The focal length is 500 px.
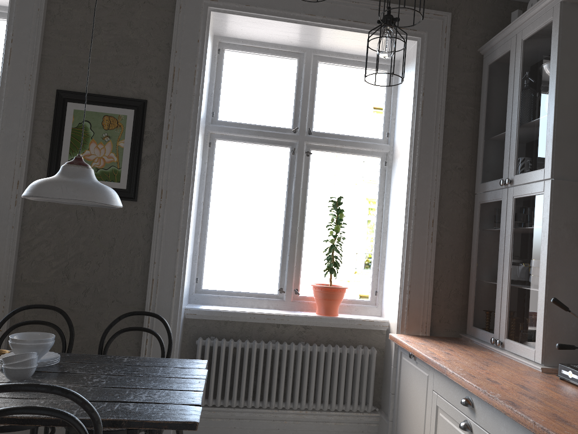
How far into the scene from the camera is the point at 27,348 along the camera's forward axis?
2.13 m

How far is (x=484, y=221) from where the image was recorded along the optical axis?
10.2ft

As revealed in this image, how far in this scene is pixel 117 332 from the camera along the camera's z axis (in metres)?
2.74

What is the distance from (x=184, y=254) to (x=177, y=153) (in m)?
0.61

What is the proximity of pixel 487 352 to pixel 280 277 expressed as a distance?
1431mm

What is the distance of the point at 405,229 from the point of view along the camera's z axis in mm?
3230

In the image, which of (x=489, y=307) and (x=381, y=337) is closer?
(x=489, y=307)

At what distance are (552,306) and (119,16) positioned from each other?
2.93 meters

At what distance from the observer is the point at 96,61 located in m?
3.01

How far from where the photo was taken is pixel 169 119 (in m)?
3.02

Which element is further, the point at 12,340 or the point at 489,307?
the point at 489,307

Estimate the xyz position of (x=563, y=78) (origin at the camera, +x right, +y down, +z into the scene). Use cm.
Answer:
(126, -69, 249)

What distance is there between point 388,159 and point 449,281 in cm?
98

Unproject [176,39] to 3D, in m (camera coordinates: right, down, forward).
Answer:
(-0.82, -1.08, 3.05)

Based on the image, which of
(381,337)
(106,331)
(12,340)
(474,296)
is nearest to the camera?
(12,340)

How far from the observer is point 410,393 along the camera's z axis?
2846 mm

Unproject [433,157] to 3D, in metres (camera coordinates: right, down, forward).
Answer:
(0.80, -0.38, 3.25)

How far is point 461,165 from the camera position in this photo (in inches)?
130

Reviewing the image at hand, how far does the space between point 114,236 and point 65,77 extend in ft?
3.25

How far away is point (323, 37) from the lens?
336 cm

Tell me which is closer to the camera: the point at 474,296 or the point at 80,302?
the point at 80,302

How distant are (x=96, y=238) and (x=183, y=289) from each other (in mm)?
592

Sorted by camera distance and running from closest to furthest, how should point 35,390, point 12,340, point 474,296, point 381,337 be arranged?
point 35,390 → point 12,340 → point 474,296 → point 381,337
